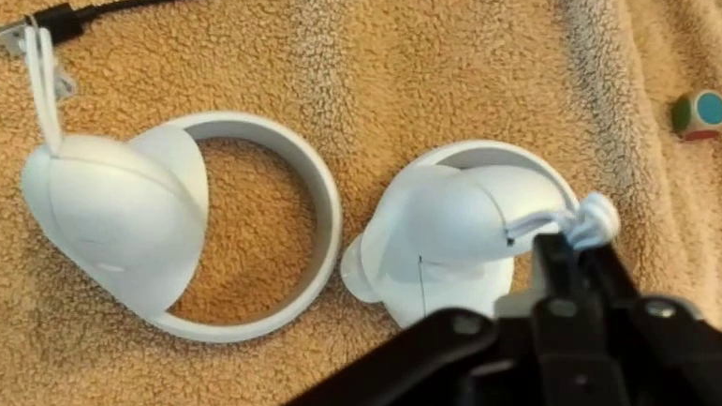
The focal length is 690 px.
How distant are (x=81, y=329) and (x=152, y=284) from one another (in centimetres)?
7.1

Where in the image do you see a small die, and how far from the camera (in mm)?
(699, 113), 308 mm

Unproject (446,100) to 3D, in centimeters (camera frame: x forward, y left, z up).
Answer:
(31.7, -4.0, 4.7)

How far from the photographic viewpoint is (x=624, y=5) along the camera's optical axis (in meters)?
0.313

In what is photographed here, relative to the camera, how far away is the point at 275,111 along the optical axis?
310 millimetres

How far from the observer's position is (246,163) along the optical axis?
0.305 meters

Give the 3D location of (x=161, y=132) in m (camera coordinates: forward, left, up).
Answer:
(0.264, 0.072, 0.026)

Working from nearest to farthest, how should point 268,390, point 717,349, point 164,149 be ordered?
1. point 717,349
2. point 164,149
3. point 268,390

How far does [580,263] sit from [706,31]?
238mm

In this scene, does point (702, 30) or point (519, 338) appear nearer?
point (519, 338)

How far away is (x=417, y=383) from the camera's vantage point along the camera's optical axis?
0.104 meters

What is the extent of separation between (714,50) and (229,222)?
0.808 ft

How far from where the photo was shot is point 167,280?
0.783 feet

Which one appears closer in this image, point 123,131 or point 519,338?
point 519,338

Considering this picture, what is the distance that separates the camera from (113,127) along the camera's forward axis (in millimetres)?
303

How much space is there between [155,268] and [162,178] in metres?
0.044

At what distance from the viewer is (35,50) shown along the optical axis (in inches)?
7.23

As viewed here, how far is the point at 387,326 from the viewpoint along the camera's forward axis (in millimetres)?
299
